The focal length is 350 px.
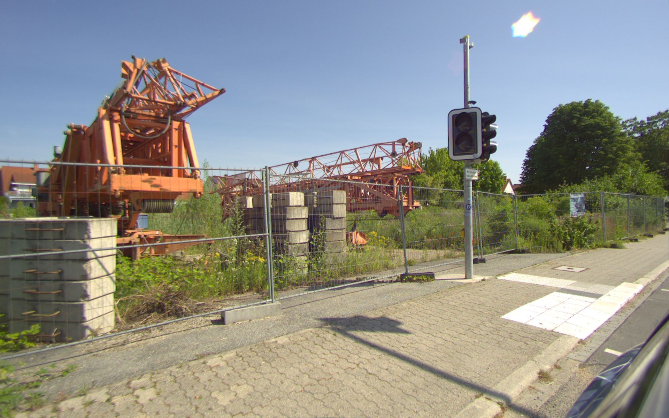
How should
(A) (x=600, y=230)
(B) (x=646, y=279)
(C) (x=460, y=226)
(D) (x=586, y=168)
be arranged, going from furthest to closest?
1. (D) (x=586, y=168)
2. (C) (x=460, y=226)
3. (A) (x=600, y=230)
4. (B) (x=646, y=279)

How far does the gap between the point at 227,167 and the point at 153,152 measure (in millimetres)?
2422

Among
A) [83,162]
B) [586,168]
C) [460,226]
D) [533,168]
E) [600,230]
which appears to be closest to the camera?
[83,162]

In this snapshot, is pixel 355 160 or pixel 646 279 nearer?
pixel 646 279

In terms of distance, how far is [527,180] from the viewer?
59.0m

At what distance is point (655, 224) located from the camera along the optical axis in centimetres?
1767

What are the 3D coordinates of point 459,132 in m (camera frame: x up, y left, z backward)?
(1.40, -2.60, -6.92)

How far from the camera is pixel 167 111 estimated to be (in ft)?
19.0

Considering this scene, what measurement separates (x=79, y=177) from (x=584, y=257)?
16.9 meters

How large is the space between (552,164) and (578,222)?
128 ft

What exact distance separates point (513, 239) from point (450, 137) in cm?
716

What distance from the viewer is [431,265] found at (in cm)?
956

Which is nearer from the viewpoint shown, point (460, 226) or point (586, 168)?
point (460, 226)

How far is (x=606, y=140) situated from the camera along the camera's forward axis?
41.8m

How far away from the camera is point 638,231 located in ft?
52.2

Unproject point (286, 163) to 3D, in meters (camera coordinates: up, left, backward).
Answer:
(1.92, 2.10, -16.69)

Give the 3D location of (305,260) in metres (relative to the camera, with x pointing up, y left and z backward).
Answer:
(-1.27, 0.58, -8.27)

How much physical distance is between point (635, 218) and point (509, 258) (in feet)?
32.9

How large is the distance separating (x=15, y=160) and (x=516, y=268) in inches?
351

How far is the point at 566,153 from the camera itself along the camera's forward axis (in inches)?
1672

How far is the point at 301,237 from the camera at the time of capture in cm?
820

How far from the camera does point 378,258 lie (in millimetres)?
9671
